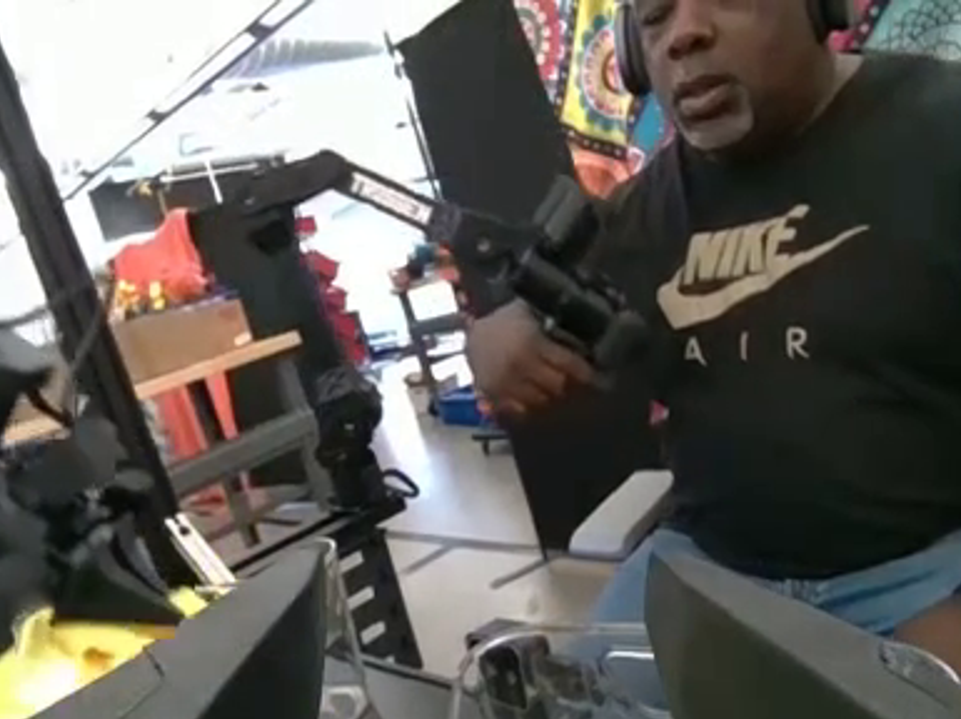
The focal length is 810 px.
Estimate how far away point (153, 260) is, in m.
2.632
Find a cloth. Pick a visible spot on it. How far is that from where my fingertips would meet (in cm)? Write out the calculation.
Where the fingertips would meet: at (496, 598), depth: about 11.0 cm
Cloth: at (849, 275), depth: about 61.6 cm
Ahead = object depth - fingertip depth = 61.6 - 11.0 = 50.6 cm
Right of the fingertips: about 31.9 cm
Down from the fingertips: about -15.8 cm
Distance = sqrt(ahead^2 + right^2 + down^2) = sqrt(50.6^2 + 31.9^2 + (-15.8)^2) = 61.9 cm
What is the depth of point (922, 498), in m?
0.654
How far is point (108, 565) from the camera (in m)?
0.466
